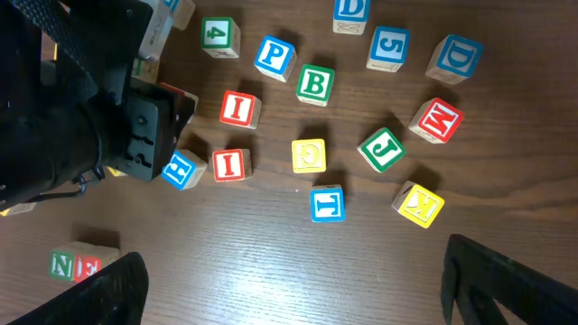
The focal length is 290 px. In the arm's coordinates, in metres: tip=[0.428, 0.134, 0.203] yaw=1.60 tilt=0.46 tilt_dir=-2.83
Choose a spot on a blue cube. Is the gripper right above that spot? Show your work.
Blue cube: pixel (326, 195)
Spot straight below the gripper: (313, 201)
Error right in the image ~ 0.012 m
Error up in the image ~ 0.007 m
Image right, in the arm's axes = (cos(yaw), sin(yaw)) = (cos(1.60), sin(1.60)) = (-0.029, 1.000)
Image up, in the arm's axes = (-sin(yaw), cos(yaw)) = (-1.000, -0.029)
Move = error right * image right + error up * image up = 0.012 * (-0.029, 1.000) + 0.007 * (-1.000, -0.029) = (-0.007, 0.012) m
Target = tip + move = (0.428, 0.134) + (-0.007, 0.012) = (0.421, 0.146) m
Distance to move = sqrt((-0.007)**2 + 0.012**2) = 0.014 m
Lined up (within 0.02 m)? 0.014 < 0.02, so yes
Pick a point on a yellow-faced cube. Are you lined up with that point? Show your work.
Yellow-faced cube: pixel (308, 149)
Spot straight below the gripper: (313, 201)
Error right in the image ~ -0.005 m
Error up in the image ~ 0.049 m
Image right, in the arm's axes = (cos(yaw), sin(yaw)) = (cos(1.60), sin(1.60)) = (-0.029, 1.000)
Image up, in the arm's axes = (-sin(yaw), cos(yaw)) = (-1.000, -0.029)
Move = error right * image right + error up * image up = -0.005 * (-0.029, 1.000) + 0.049 * (-1.000, -0.029) = (-0.049, -0.006) m
Target = tip + move = (0.428, 0.134) + (-0.049, -0.006) = (0.379, 0.128) m
Distance to move = sqrt((-0.049)**2 + (-0.006)**2) = 0.049 m
Lined up (within 0.02 m)? 0.049 >= 0.02, so no
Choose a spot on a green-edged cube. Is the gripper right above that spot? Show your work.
Green-edged cube: pixel (382, 150)
Spot straight below the gripper: (313, 201)
Error right in the image ~ 0.061 m
Error up in the image ~ 0.048 m
Image right, in the arm's axes = (cos(yaw), sin(yaw)) = (cos(1.60), sin(1.60)) = (-0.029, 1.000)
Image up, in the arm's axes = (-sin(yaw), cos(yaw)) = (-1.000, -0.029)
Move = error right * image right + error up * image up = 0.061 * (-0.029, 1.000) + 0.048 * (-1.000, -0.029) = (-0.050, 0.060) m
Target = tip + move = (0.428, 0.134) + (-0.050, 0.060) = (0.378, 0.194) m
Distance to move = sqrt((-0.050)**2 + 0.060**2) = 0.078 m
Lined up (within 0.02 m)? 0.078 >= 0.02, so no
